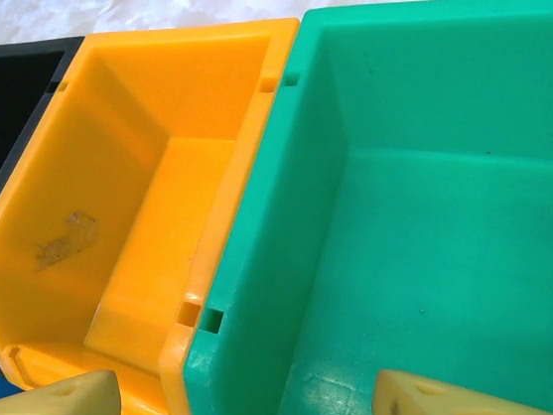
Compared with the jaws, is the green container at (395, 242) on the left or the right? My answer: right.
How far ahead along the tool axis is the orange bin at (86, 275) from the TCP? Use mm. 121 mm along the approach axis.
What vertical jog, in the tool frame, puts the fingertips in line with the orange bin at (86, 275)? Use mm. The gripper should go 40 mm down.
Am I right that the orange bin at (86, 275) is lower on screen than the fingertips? No.
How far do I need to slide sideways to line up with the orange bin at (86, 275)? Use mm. It comes to 89 mm left.
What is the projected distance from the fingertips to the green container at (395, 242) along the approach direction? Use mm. 94 mm or so.
